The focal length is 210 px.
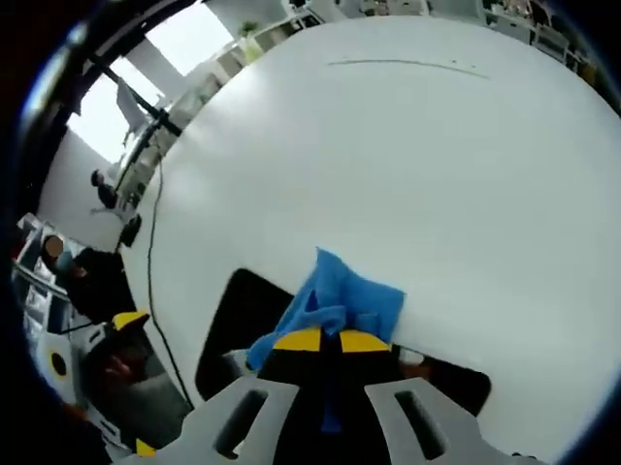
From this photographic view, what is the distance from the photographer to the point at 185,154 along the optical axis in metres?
0.371

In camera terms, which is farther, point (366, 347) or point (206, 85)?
point (206, 85)

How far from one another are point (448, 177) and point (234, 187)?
233 millimetres

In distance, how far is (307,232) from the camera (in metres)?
0.172

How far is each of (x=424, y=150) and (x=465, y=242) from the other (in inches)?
3.61

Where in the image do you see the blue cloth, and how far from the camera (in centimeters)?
[342,302], 11.6 centimeters

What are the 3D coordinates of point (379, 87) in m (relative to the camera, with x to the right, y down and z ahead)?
(0.079, -0.200, 0.213)

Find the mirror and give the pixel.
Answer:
(241, 310)

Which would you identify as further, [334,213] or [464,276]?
[334,213]

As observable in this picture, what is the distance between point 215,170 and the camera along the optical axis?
0.270 metres

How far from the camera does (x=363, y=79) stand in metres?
0.232

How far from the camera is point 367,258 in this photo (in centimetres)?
14.6

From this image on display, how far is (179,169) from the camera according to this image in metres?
0.354

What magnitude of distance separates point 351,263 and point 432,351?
0.287 ft

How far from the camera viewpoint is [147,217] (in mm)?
348

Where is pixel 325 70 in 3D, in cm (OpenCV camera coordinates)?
(0.9, -30.4, 28.3)

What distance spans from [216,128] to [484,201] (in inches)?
18.09

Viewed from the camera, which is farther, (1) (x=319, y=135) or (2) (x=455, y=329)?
(1) (x=319, y=135)

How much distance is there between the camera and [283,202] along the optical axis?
19.3cm
